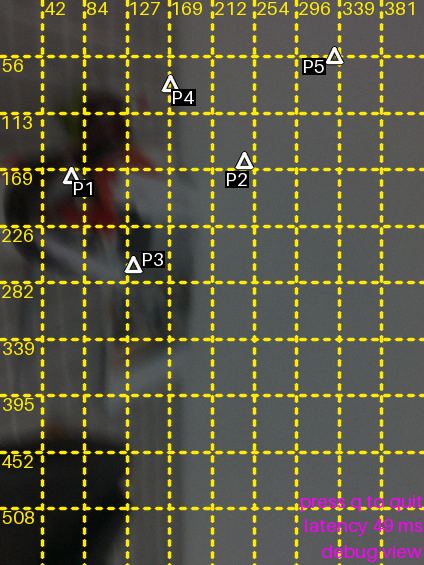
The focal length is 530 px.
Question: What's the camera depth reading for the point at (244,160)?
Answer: 74.1 centimeters.

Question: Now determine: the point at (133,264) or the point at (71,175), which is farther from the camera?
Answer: The point at (133,264).

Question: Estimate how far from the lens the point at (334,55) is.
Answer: 65.6 centimeters.

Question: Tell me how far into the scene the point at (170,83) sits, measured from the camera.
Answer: 76.1 centimeters.

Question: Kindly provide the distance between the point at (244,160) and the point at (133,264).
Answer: 21.7 centimeters.

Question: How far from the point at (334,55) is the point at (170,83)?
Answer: 23.1 centimeters.

